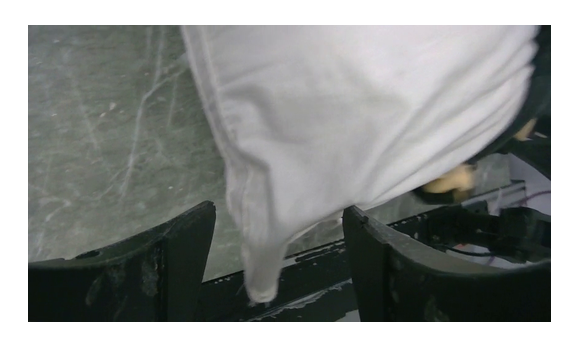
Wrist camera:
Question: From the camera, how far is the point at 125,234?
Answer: Roughly 27.9 cm.

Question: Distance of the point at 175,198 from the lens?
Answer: Roughly 30.1 cm.

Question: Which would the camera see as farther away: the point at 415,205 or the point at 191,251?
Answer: The point at 415,205.

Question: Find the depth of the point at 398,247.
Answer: Roughly 8.5 cm.

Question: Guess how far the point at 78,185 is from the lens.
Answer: Roughly 26.0 cm.

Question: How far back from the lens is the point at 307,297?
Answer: Roughly 37.8 cm.

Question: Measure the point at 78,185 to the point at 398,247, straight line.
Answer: Roughly 30.0 cm.

